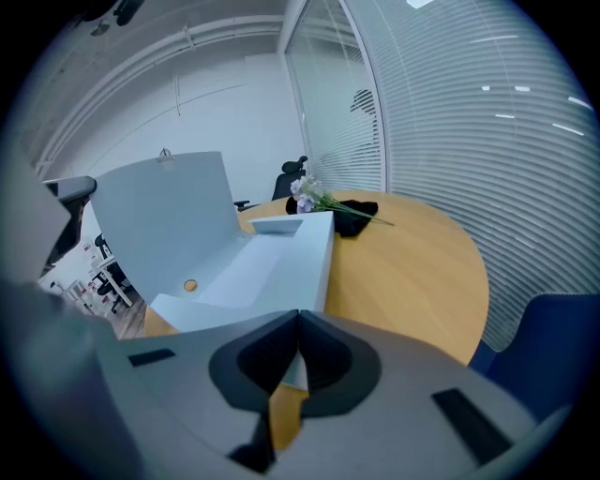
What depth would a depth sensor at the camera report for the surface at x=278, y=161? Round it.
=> 152 centimetres
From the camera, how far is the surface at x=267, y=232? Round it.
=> 38 centimetres
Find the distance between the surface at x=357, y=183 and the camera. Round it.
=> 86 centimetres
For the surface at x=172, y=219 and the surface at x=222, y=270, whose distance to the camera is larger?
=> the surface at x=222, y=270
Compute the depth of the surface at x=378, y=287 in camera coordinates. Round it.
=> 18 centimetres
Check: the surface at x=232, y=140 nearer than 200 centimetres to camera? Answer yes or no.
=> yes
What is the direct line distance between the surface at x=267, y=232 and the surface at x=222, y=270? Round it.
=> 16 centimetres
